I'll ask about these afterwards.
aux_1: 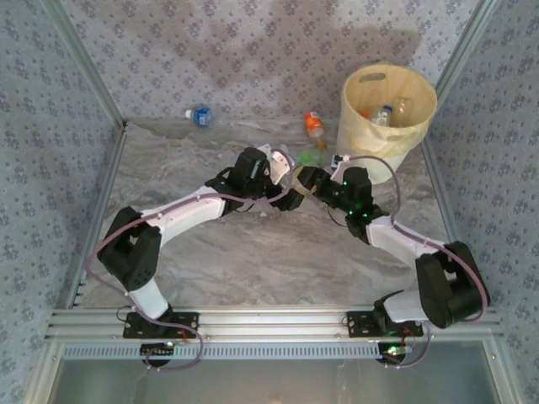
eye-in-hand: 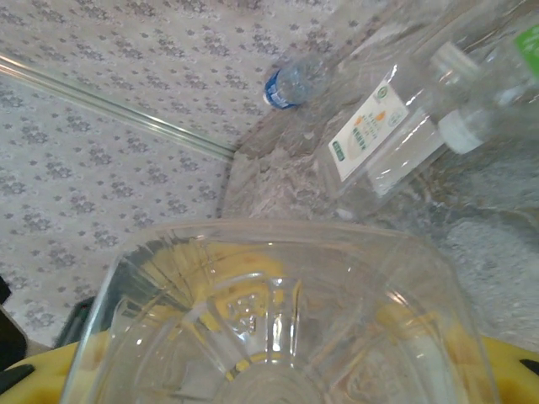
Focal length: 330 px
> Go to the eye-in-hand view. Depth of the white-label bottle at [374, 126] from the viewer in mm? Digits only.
303
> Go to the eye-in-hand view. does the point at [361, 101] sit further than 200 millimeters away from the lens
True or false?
true
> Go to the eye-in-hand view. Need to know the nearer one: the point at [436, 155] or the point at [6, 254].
point at [436, 155]
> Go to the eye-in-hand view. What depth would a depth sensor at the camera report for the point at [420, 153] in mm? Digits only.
284
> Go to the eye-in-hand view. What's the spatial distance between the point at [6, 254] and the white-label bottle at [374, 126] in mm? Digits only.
693
